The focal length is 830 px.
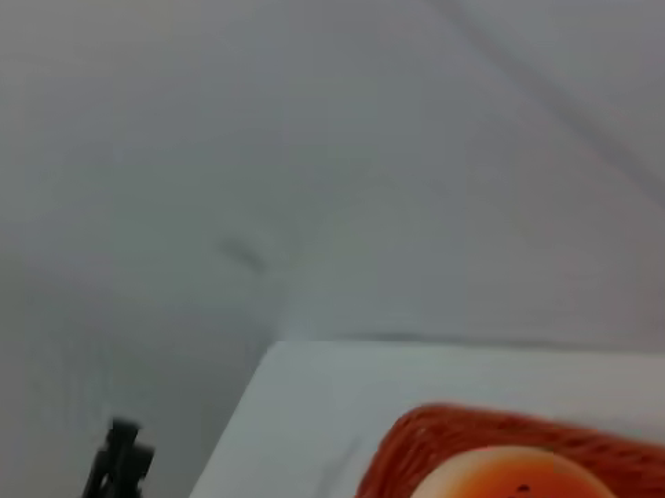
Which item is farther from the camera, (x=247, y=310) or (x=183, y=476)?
(x=183, y=476)

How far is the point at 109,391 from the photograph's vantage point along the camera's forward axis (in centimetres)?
99.0

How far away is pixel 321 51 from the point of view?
0.458 m

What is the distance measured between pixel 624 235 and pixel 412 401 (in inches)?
9.74

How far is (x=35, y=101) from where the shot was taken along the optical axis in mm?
641

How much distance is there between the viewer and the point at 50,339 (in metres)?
0.949

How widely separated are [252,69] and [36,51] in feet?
0.617

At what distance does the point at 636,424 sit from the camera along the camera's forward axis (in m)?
0.471

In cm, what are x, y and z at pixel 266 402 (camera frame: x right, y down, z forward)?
(-6.5, 15.1, 81.9)

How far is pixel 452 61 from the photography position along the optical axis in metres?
0.409

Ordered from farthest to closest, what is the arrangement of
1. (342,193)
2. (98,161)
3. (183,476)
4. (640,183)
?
(183,476)
(98,161)
(342,193)
(640,183)

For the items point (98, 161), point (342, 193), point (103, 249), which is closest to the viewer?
point (342, 193)

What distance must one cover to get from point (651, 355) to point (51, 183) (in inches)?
19.95

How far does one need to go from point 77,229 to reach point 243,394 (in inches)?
9.56

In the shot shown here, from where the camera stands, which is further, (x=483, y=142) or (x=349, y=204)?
(x=349, y=204)

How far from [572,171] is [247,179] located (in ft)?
0.850

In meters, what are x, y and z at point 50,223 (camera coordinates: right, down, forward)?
(-0.268, -0.024, 0.785)

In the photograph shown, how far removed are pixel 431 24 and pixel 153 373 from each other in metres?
0.659

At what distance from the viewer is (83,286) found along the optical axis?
2.846ft

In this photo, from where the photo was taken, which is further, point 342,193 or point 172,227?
point 172,227

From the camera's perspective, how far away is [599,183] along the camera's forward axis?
42.4cm

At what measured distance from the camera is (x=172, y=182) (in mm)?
660

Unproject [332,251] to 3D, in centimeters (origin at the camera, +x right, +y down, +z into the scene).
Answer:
(0.0, 0.2, 63.4)
